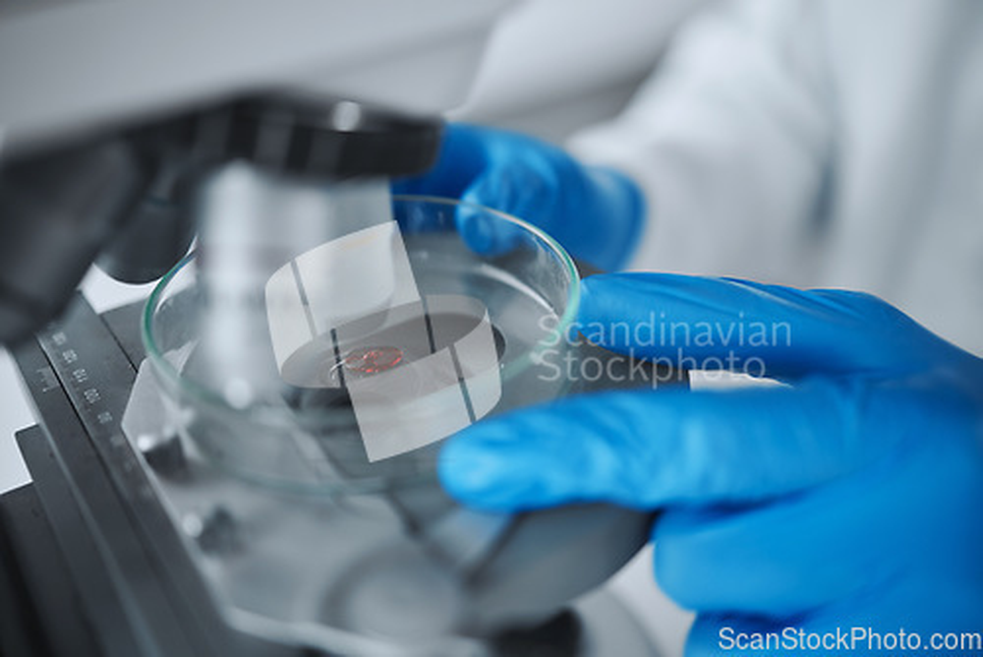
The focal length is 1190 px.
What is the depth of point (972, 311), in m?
0.35
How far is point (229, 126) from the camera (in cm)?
18.9
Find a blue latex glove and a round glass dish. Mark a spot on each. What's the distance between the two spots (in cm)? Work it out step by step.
Blue latex glove: at (535, 193), depth ~ 36.2 cm
Round glass dish: at (362, 347), depth ~ 26.0 cm
Difference in the image plane ~ 6.1 cm
Depth difference = 36.2 - 26.0 = 10.2 cm
Straight-line distance = sqrt(difference in the image plane**2 + depth difference**2) = sqrt(6.1**2 + 10.2**2) = 11.9 cm
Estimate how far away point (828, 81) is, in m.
0.41
